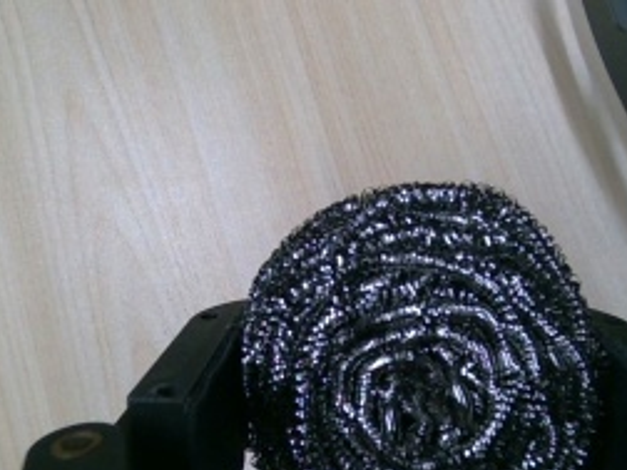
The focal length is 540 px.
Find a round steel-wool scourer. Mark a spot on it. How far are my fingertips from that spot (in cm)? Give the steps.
Where the fingertips would meet: pixel (392, 329), depth ≈ 11.2 cm
Round steel-wool scourer: pixel (421, 349), depth ≈ 6.4 cm
Forward = object depth − fingertip depth = 6.4 − 11.2 = -4.8 cm
Right of the fingertips ≈ 0.0 cm
Down from the fingertips ≈ 0.0 cm
Straight-line distance = √(forward² + right² + down²) = √((-4.8)² + 0.0² + 0.0²) = 4.8 cm
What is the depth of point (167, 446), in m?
0.06
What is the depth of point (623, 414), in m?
0.07
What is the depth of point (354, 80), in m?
0.17
